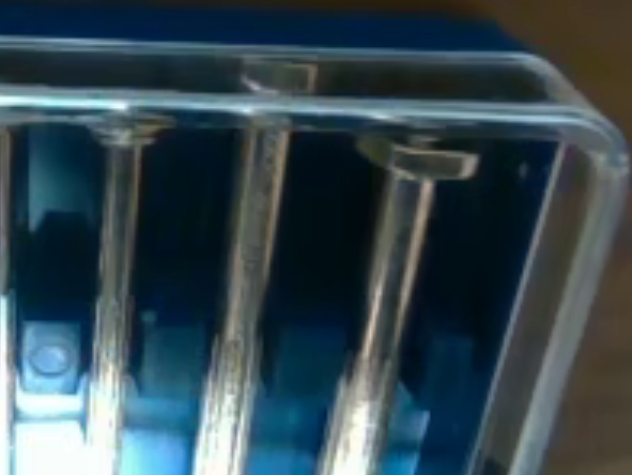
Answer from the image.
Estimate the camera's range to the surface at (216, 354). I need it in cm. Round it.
About 7 centimeters.

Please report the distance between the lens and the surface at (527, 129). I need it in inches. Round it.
Maybe 3 inches.

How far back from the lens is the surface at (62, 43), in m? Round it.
0.07 meters or so.

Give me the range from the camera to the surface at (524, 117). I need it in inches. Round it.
It's about 3 inches away.

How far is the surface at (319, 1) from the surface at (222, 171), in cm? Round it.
Estimated: 2 centimeters.

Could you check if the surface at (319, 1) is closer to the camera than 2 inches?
no

